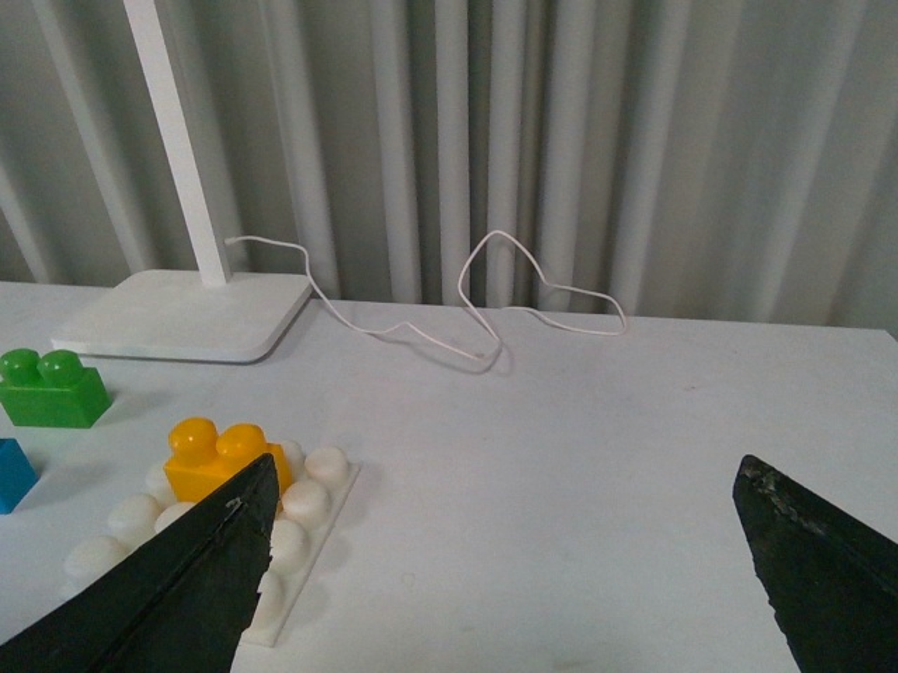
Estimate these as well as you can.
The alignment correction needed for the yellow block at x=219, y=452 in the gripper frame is 14 cm to the left and 14 cm down.
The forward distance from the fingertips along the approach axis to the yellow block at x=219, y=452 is 16 cm.
